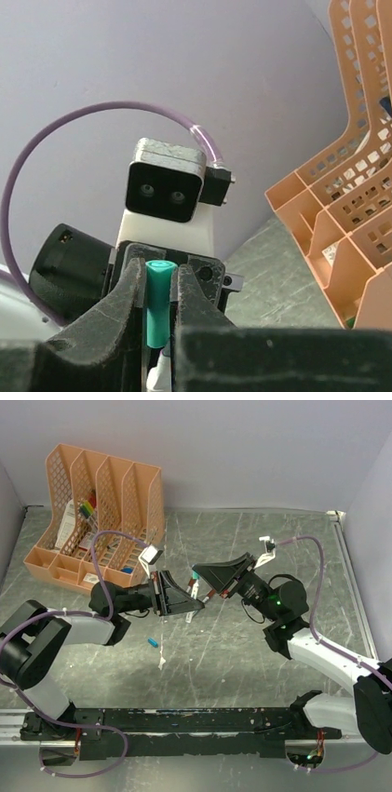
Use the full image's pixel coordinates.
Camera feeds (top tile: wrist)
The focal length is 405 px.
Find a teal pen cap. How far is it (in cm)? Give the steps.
Location: (157, 308)
Endpoints: (158, 348), (161, 260)
Size in pixels = sqrt((161 - 158)^2 + (348 - 260)^2) = 88 px
True size: about 3.1 cm
Depth = focal length * true size / size in pixels = 405 * 3.1 / 88 = 14.3 cm
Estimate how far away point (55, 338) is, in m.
0.08
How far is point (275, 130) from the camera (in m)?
0.81
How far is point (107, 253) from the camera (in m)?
0.32
